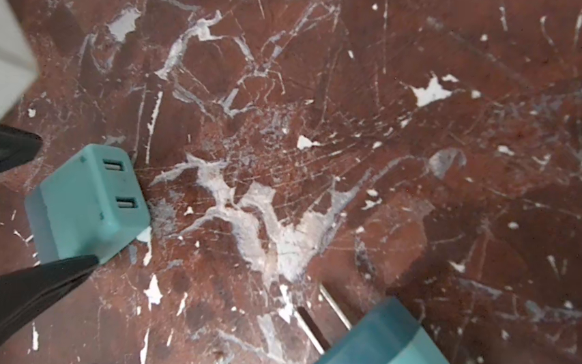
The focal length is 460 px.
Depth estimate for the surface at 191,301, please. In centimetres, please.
~20.3 cm
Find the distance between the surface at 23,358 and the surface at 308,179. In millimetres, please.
~182 mm
